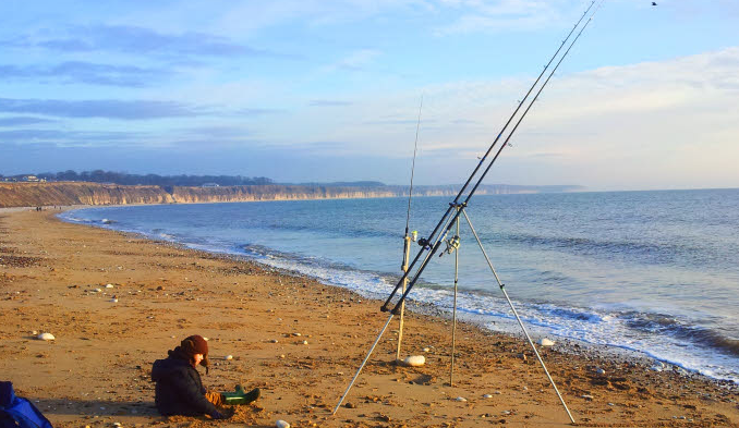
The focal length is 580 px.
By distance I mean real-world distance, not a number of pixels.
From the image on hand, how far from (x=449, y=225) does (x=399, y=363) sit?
2487 millimetres

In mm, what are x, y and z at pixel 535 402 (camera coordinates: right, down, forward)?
(1833, 2079, 6301)

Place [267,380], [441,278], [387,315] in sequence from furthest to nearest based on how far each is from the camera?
[441,278] → [387,315] → [267,380]

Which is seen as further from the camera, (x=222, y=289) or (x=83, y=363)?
(x=222, y=289)

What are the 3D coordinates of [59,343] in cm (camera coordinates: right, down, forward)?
(-417, 175, 792)

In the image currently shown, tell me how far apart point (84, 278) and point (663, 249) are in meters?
22.6

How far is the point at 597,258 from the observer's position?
22.6 m

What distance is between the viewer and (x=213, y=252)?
26.4m

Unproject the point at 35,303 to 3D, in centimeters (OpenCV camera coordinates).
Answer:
(-613, 165, 1083)

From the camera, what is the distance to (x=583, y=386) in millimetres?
7118

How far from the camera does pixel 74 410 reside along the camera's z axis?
5424 millimetres

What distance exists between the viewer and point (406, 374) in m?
7.23

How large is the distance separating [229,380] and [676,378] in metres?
5.83

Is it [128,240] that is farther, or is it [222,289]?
[128,240]

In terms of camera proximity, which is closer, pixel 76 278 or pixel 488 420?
pixel 488 420

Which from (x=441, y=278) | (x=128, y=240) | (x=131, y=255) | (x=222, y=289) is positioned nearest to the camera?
(x=222, y=289)

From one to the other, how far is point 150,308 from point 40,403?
551 cm

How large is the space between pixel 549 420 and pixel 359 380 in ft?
7.31

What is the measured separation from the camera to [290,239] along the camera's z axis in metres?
36.1

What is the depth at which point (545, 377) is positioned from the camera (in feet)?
24.5

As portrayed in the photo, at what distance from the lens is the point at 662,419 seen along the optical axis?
5917 millimetres

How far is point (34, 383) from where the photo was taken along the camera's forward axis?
243 inches

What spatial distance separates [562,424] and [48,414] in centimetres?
482
